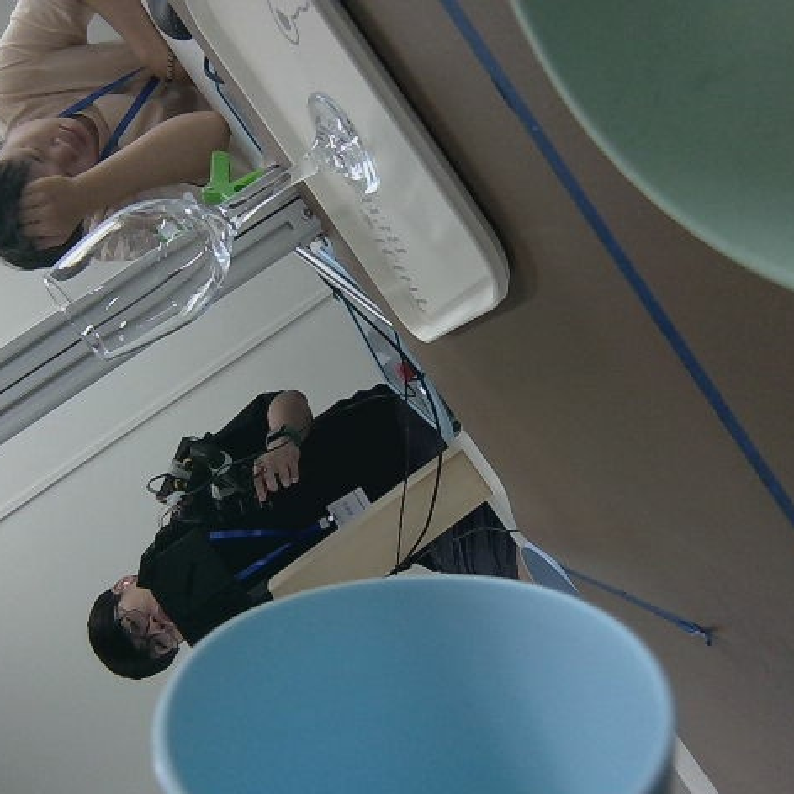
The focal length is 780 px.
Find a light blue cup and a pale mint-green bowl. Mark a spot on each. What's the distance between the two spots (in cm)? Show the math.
Light blue cup: at (532, 698), depth ≈ 18.4 cm
Pale mint-green bowl: at (746, 110), depth ≈ 14.1 cm
Gap in the image plane ≈ 12.6 cm
Depth gap = 18.4 - 14.1 = 4.3 cm
Straight-line distance = sqrt(gap in the image plane^2 + depth gap^2) = sqrt(12.6^2 + 4.3^2) = 13.3 cm
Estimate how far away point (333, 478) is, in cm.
153.3
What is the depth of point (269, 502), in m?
1.51
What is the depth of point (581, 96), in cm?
15.3
